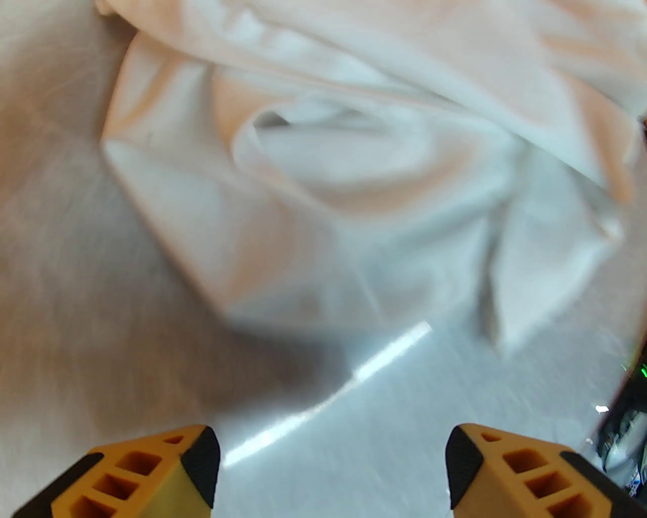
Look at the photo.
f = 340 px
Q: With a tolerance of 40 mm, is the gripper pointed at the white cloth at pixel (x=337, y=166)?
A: No
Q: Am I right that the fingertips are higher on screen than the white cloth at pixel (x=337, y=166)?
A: No.
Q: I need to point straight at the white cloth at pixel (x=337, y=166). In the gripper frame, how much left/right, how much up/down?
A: Move 1.3 cm to the right and 6.2 cm up.
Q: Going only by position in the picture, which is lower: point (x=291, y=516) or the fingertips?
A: Point (x=291, y=516) is lower in the picture.
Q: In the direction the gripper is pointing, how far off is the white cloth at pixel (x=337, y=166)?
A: 5.8 cm in the pointing direction.
